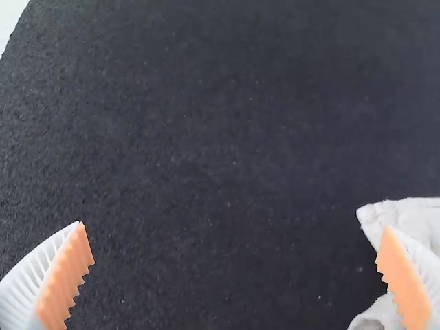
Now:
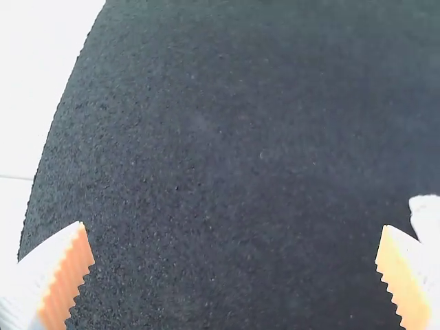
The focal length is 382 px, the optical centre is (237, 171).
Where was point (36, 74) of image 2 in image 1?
out of view
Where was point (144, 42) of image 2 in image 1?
[59, 39]
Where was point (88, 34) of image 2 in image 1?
[11, 34]
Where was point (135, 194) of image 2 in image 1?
[42, 210]
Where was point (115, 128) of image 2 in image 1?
[25, 138]
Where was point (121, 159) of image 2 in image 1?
[30, 171]
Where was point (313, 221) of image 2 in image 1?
[232, 232]
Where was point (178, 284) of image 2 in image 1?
[87, 307]
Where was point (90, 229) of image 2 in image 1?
[4, 250]
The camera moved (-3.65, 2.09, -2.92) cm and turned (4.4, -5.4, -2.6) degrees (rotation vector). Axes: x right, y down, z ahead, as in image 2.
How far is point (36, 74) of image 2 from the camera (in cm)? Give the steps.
Same point in image 1: out of view, so can't triangulate
Estimated depth ≈ 30.5 cm
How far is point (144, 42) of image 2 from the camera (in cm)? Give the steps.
Same point in image 1: (59, 39)
Lens distortion: too large to triangulate
Estimated depth ≈ 33.8 cm
